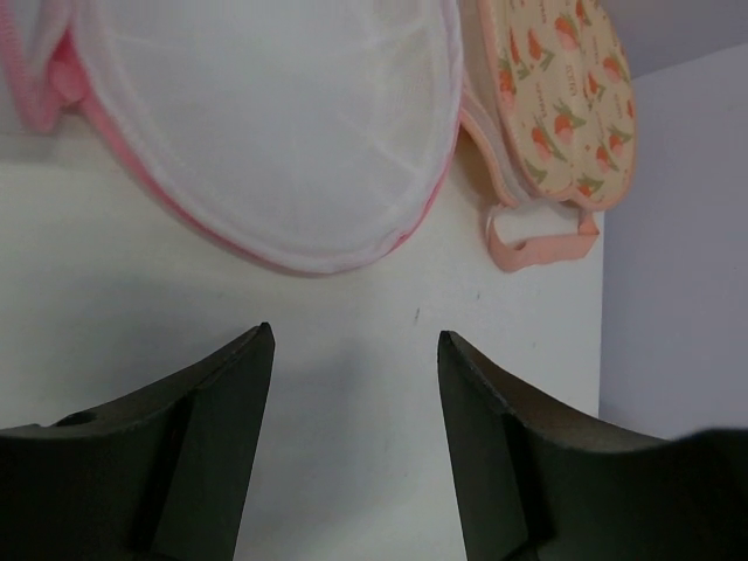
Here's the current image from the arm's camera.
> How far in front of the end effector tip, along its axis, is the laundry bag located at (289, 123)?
0.072 meters
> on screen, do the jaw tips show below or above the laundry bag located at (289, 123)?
below
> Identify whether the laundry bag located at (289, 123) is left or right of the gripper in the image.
left
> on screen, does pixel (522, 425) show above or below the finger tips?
below
